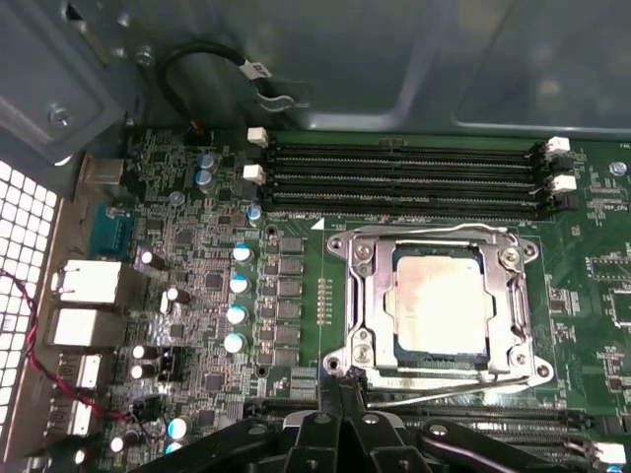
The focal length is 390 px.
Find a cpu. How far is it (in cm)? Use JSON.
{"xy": [441, 301], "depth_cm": 17.8}
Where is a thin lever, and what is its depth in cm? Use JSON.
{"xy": [434, 395], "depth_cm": 17.3}
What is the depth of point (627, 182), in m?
0.20
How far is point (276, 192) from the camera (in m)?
0.20
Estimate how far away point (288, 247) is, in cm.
18.6
